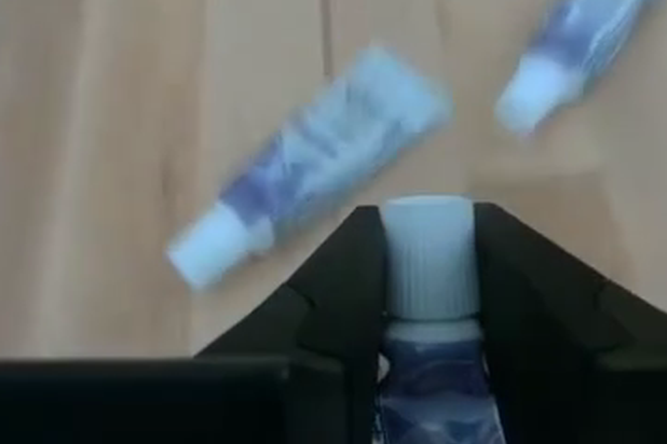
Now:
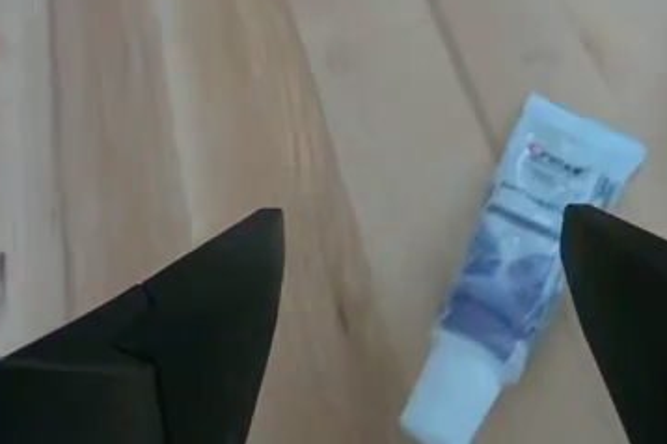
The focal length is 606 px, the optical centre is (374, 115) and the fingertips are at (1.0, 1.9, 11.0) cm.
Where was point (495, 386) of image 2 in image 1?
[241, 247]
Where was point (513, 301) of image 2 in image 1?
[274, 189]
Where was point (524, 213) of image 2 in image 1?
[316, 133]
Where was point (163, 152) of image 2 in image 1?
[72, 36]
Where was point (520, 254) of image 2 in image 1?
[295, 160]
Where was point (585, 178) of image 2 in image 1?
[379, 119]
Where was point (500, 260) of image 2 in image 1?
[278, 160]
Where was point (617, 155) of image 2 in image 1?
[413, 106]
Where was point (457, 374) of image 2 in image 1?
[212, 231]
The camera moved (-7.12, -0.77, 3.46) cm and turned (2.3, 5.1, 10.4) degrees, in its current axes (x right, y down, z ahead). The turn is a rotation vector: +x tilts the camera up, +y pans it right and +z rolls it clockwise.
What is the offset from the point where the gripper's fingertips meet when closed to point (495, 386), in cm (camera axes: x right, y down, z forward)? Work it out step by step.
Match in image 1: (241, 247)
Lens distortion: small
Corrected for the turn = (241, 247) rotated by (-2.3, -5.1, -10.4) degrees = (211, 304)
Shift in x = 211 - 495 = -284 px
Pixels from centre = 211 - 374 = -163 px
Depth = (focal length × move right - pixels from centre × move ahead) / shift = (606 × (-7.12) - (-163) × 3.46) / (-284) = (-4314.72 - (-563.98)) / (-284) = -3750.74 / (-284) = 13.2 cm
Right of the camera = (x - centre x) × depth / focal length = (495 - 374) × 13.2 / 606 = 2.6 cm
Down from the camera = (y - centre y) × depth / focal length = (386 - 115) × 13.2 / 606 = 5.9 cm
From the fingertips = (right, down, depth) - fingertips = (2.6, 5.9, 13.2) - (1.0, 1.9, 11.0) = (1.6, 4.0, 2.2) cm
If I closed now, would that point be between the fingertips? no
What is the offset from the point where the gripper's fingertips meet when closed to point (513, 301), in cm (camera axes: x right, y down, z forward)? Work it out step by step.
Match in image 1: (274, 189)
Lens distortion: small
Corrected for the turn = (274, 189) rotated by (-2.3, -5.1, -10.4) degrees = (235, 238)
Shift in x = 235 - 513 = -278 px
Pixels from centre = 235 - 374 = -139 px
Depth = (focal length × move right - pixels from centre × move ahead) / shift = (606 × (-7.12) - (-139) × 3.46) / (-278) = (-4314.72 - (-480.94)) / (-278) = -3833.78 / (-278) = 13.8 cm
Right of the camera = (x - centre x) × depth / focal length = (513 - 374) × 13.8 / 606 = 3.2 cm
Down from the camera = (y - centre y) × depth / focal length = (301 - 115) × 13.8 / 606 = 4.2 cm
From the fingertips = (right, down, depth) - fingertips = (3.2, 4.2, 13.8) - (1.0, 1.9, 11.0) = (2.2, 2.3, 2.8) cm
If I closed now, would that point be between the fingertips? no
